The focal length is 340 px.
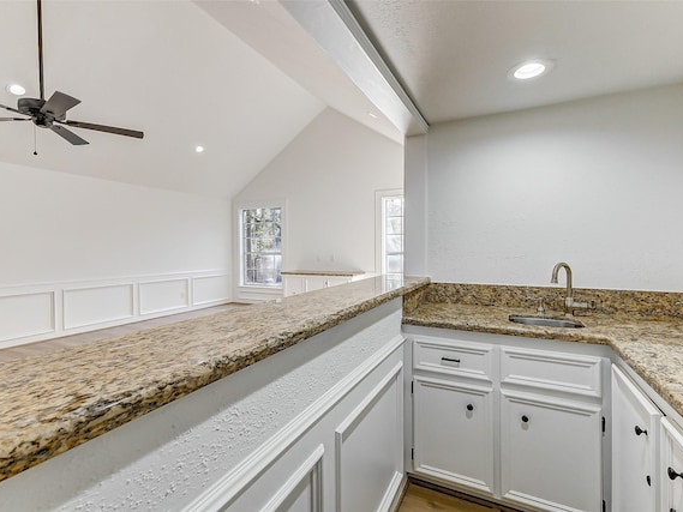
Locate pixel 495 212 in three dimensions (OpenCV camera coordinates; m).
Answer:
(1.04, -0.29, 2.30)

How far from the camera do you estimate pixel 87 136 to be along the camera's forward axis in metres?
4.43

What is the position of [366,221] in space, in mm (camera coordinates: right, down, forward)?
(446, -614, 5983)

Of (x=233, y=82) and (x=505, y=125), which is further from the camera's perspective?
(x=233, y=82)

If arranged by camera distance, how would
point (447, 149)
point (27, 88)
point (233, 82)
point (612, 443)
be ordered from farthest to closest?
point (233, 82) > point (27, 88) > point (447, 149) > point (612, 443)

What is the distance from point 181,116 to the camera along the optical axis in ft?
15.8

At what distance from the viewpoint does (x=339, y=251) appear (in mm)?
6281

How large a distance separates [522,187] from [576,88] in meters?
0.60

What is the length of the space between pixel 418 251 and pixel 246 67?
3.75 metres

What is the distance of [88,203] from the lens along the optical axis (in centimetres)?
516

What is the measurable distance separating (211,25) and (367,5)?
3386mm

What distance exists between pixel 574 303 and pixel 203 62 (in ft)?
15.2

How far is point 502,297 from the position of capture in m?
2.28

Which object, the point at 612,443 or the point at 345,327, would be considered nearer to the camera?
the point at 345,327

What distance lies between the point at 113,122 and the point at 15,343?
10.4 ft

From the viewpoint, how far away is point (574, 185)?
6.89ft

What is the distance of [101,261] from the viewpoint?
5.34m

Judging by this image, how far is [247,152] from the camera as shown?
639cm

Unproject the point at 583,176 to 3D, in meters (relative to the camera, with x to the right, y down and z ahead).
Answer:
(1.49, -0.49, 2.08)

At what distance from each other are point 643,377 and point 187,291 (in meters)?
6.81

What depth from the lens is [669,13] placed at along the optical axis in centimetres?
129

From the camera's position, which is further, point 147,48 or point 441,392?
point 147,48

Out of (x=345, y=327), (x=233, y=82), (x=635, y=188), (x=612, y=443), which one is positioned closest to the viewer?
(x=345, y=327)
